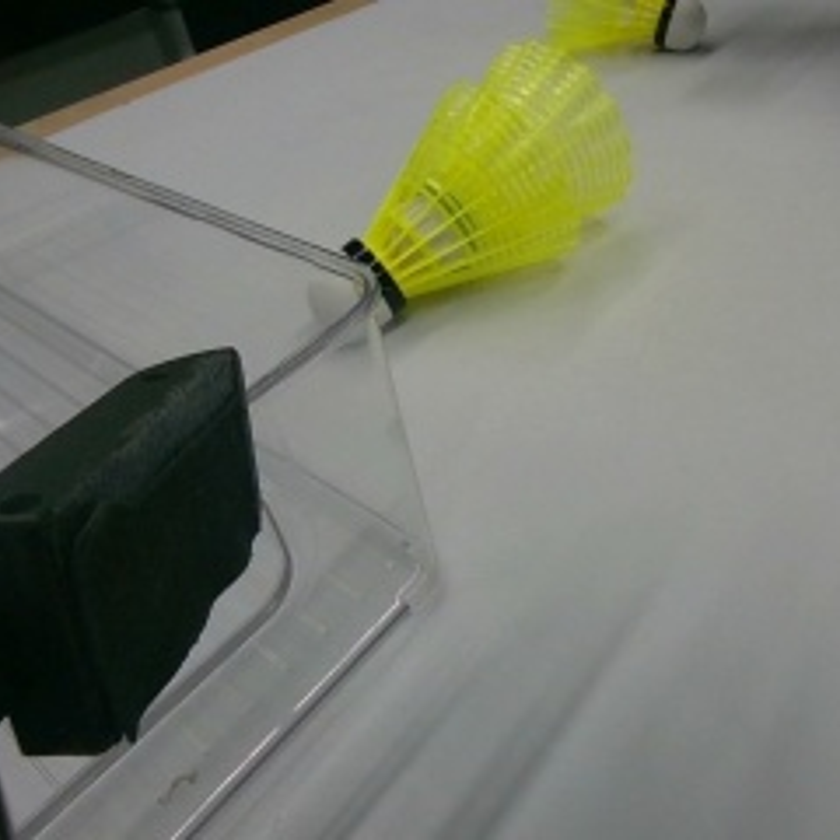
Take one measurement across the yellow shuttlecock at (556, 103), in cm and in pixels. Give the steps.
Physical size ≈ 6.1 cm
Endpoints: (508, 47), (626, 186)
Apparent size = √((626 - 508)² + (186 - 47)²) = 182 px
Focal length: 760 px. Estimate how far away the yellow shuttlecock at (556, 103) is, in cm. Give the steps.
Distance from the camera = focal length · physical size / apparent size = 760 · 6.1 / 182 = 25.5 cm
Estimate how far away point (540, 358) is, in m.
0.230
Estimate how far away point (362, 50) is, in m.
0.459
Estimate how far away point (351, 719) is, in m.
0.151
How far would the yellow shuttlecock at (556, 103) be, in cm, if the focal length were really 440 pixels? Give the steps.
Distance from the camera = focal length · physical size / apparent size = 440 · 6.1 / 182 = 14.7 cm
